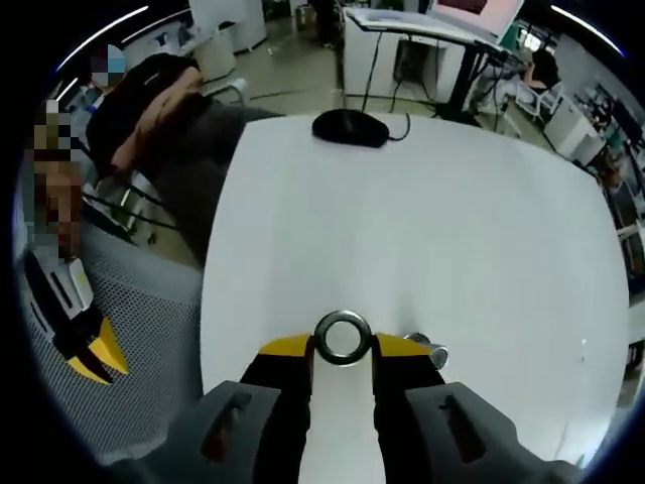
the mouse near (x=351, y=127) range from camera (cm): 26
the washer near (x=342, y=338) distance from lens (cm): 19
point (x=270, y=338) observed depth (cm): 19
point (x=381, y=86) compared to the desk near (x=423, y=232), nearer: desk near (x=423, y=232)
